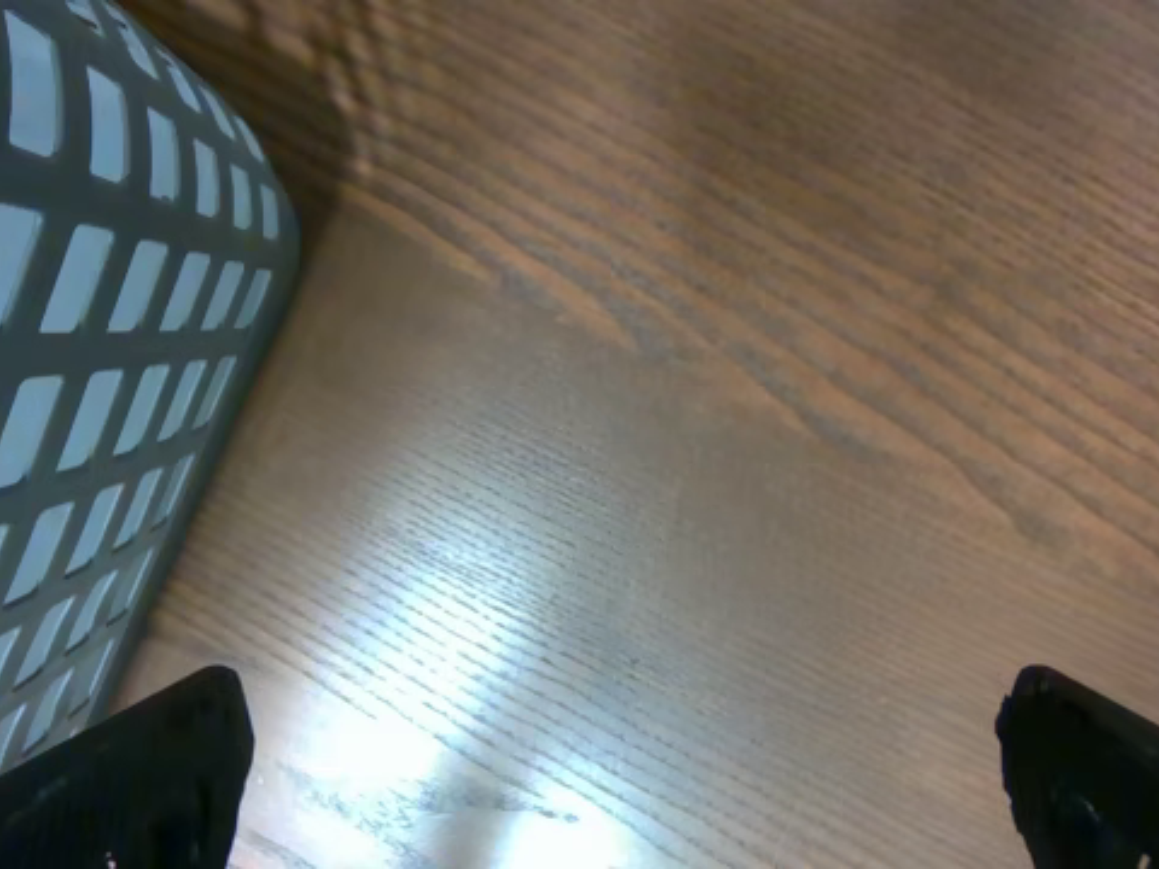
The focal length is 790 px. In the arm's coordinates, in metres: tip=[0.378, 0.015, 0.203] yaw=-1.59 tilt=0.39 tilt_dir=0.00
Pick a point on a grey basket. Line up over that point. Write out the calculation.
Grey basket: pixel (71, 232)
Where the gripper would land: (620, 484)
Error right in the picture ≈ -0.108 m
Error up in the picture ≈ 0.068 m
Picture right, in the arm's axes = (cos(yaw), sin(yaw)) = (cos(-1.59), sin(-1.59)) = (-0.019, -1.000)
Picture up, in the arm's axes = (-sin(yaw), cos(yaw)) = (1.000, -0.019)
Move = error right * picture right + error up * picture up = -0.108 * (-0.019, -1.000) + 0.068 * (1.000, -0.019) = (0.070, 0.107) m
Goal = tip + move = (0.378, 0.015) + (0.070, 0.107) = (0.448, 0.122) m
Distance to move = sqrt(0.070^2 + 0.107^2) = 0.128 m
Lined up to begin with (within 0.02 m)? 0.128 >= 0.02, so no
